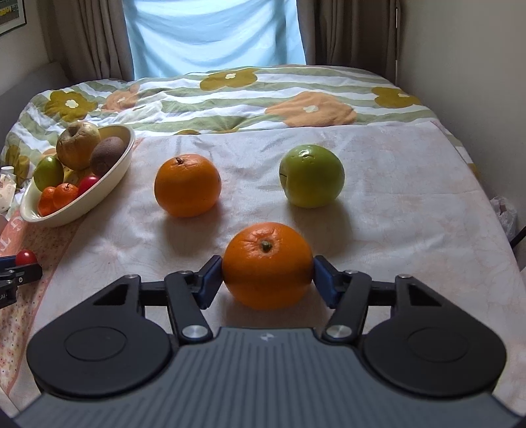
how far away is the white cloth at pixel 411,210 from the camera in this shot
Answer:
7.9 inches
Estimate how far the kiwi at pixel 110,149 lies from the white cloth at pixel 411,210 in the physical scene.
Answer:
13.3 inches
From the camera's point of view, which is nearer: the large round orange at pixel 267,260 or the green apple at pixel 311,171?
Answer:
the large round orange
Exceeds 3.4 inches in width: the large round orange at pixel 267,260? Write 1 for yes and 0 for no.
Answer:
0
